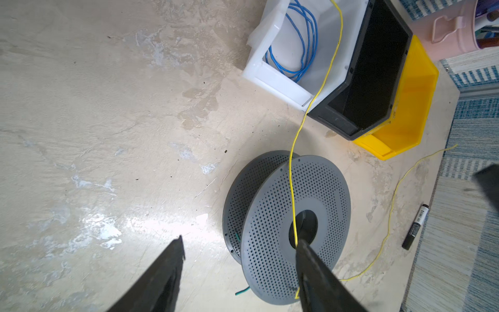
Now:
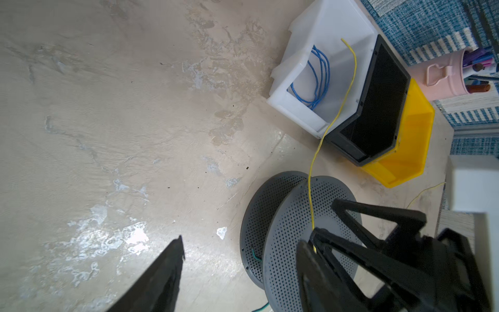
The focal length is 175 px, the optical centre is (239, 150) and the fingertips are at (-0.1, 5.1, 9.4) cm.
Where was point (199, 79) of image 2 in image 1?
[160, 54]
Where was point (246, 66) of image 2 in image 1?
[217, 34]
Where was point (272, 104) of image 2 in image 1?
[249, 78]
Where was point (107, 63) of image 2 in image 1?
[40, 41]
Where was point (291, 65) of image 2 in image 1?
[265, 28]
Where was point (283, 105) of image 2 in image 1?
[260, 78]
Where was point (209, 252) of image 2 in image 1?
[190, 240]
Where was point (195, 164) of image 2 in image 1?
[164, 152]
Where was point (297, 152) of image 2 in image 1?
[282, 130]
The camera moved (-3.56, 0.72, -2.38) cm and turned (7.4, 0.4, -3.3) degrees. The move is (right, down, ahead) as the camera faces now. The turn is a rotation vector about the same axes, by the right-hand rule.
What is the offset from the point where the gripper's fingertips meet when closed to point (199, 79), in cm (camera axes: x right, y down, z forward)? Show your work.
Match in image 1: (160, 54)
Lens distortion: small
With the camera's turn undone = (160, 54) rotated by (-7.4, -0.4, 3.3) degrees = (168, 77)
Parallax in x = 168 - 199 = -31 px
Pixels from centre = 168 - 239 = -71 px
Depth = (focal length × move right - pixels from centre × move ahead) / parallax = (175 × (-3.56) - (-71) × (-2.38)) / (-31) = (-623 - 168.98) / (-31) = -791.98 / (-31) = 25.5 cm
Right of the camera ≈ -5.8 cm
Down from the camera ≈ -9.7 cm
Offset = (right, down, depth) - fingertips = (-5.8, -9.7, 25.5) - (-0.1, 5.1, 9.4) = (-5.7, -14.8, 16.1) cm
Is that point where the fingertips would close? no
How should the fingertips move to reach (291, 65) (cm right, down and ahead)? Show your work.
Match in image 1: (265, 28)
Lens distortion: small
With the camera's turn undone = (265, 28) rotated by (-7.4, -0.4, 3.3) degrees = (268, 61)
Parallax in x = 268 - 291 = -23 px
Pixels from centre = 268 - 239 = 29 px
Depth = (focal length × move right - pixels from centre × move ahead) / parallax = (175 × (-3.56) - 29 × (-2.38)) / (-23) = (-623 - (-69.02)) / (-23) = -553.98 / (-23) = 24.1 cm
Right of the camera ≈ 7.1 cm
Down from the camera ≈ -11.0 cm
Offset = (right, down, depth) - fingertips = (7.1, -11.0, 24.1) - (-0.1, 5.1, 9.4) = (7.2, -16.1, 14.7) cm
Is that point where the fingertips would close? no
